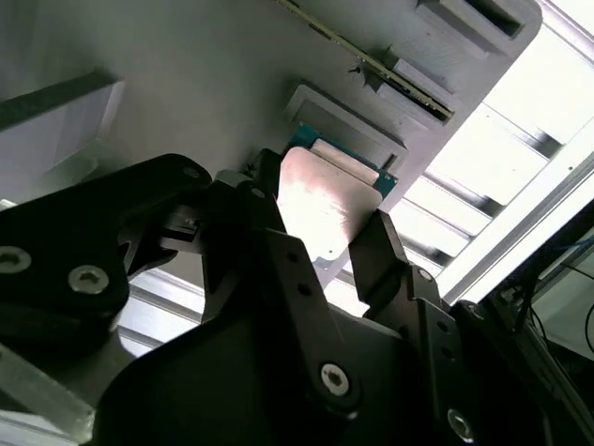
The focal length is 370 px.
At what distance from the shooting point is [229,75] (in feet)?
0.533

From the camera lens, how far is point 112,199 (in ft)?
0.285

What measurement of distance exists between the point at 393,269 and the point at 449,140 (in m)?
0.086

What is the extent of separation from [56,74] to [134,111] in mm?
36

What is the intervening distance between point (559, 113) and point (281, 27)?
0.445ft

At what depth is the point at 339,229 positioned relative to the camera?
15.7 cm

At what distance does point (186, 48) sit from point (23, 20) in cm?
6.8

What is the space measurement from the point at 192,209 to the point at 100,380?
0.053m

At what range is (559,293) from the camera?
3.665 ft

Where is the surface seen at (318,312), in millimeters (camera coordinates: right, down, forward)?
(4, 19, 78)

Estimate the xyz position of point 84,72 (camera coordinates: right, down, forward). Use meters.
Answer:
(-0.094, -0.067, 0.163)

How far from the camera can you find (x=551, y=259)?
38.87 inches

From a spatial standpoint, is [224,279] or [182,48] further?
[182,48]

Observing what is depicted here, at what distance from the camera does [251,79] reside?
0.163 m

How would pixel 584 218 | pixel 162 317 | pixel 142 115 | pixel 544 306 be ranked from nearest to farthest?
1. pixel 142 115
2. pixel 162 317
3. pixel 584 218
4. pixel 544 306

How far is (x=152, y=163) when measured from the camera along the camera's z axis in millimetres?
105

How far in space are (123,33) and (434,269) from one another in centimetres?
20.2

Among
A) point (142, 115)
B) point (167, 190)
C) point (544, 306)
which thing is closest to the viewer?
point (167, 190)

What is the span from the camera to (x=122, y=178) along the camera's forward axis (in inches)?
3.72

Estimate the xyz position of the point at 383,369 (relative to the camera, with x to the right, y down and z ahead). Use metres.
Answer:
(0.019, 0.032, 0.080)

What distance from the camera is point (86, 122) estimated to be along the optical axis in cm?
15.4

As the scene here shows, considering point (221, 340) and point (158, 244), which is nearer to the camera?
point (221, 340)

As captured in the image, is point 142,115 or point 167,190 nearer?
point 167,190
